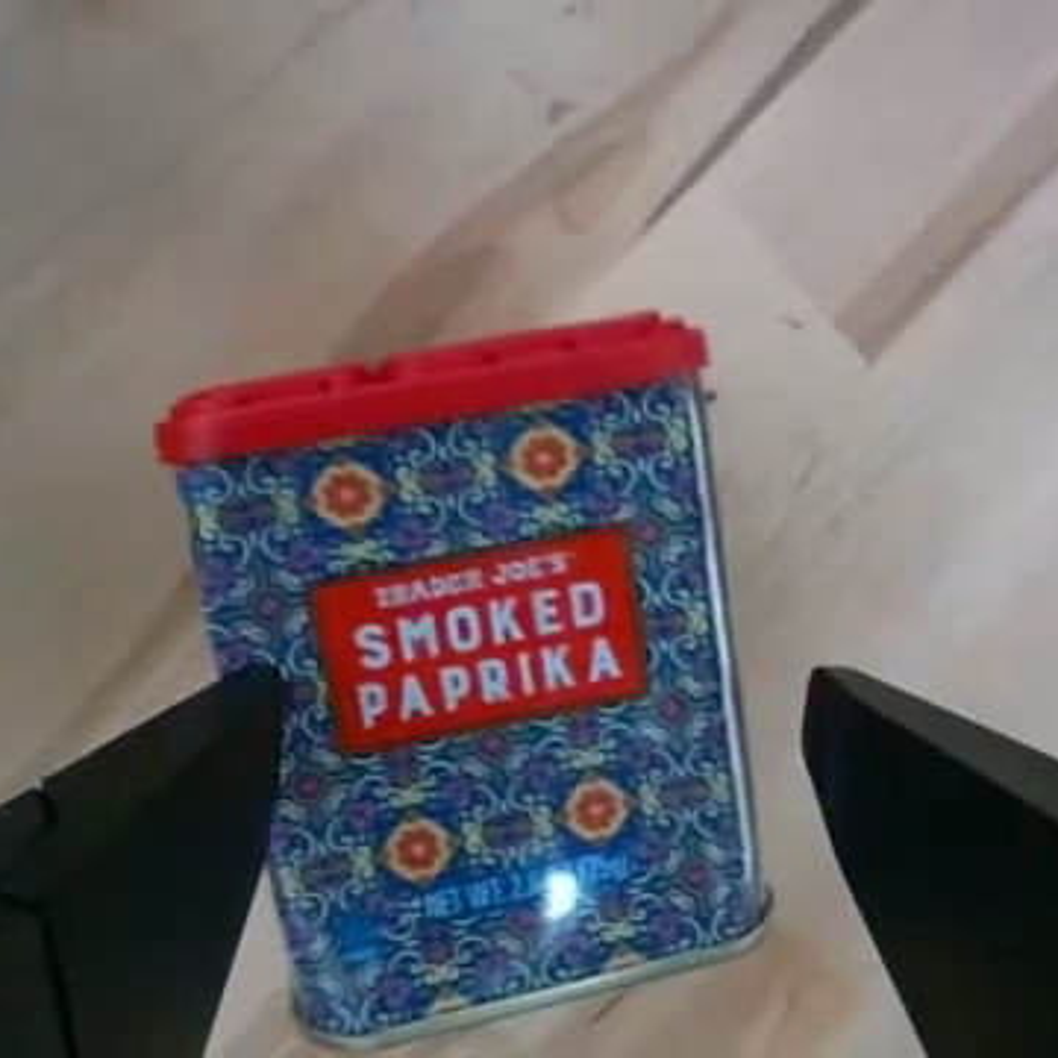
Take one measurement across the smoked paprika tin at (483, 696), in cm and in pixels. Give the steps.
Actual span ≈ 8.2 cm
Endpoints: (424, 351), (537, 1002)
Span in pixels = √((537 − 424)² + (1002 − 351)²) = 661 px
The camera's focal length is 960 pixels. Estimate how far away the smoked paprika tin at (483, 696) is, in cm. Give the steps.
Distance = focal length × actual span ÷ span in pixels = 960 × 8.2 ÷ 661 = 11.9 cm
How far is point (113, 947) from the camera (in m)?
0.065
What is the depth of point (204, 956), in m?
0.082
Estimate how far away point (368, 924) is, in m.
0.116
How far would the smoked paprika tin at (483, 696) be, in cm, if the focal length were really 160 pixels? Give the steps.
Distance = focal length × actual span ÷ span in pixels = 160 × 8.2 ÷ 661 = 2.0 cm
